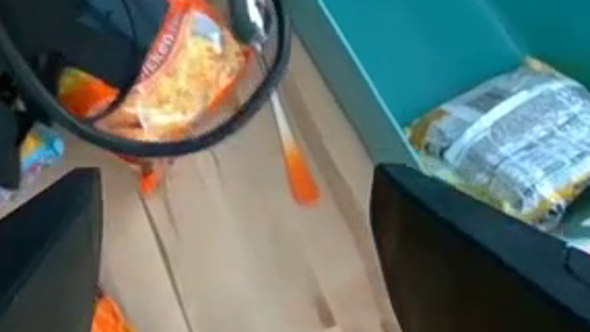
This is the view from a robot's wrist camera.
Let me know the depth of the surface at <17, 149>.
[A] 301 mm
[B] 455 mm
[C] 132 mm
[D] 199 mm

A

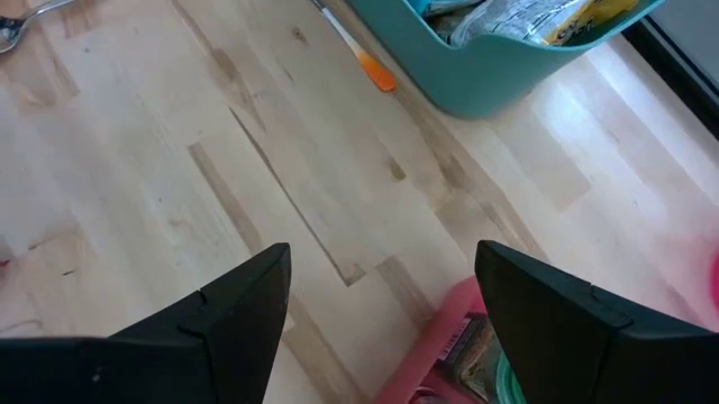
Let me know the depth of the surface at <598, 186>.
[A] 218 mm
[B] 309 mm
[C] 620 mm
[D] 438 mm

B

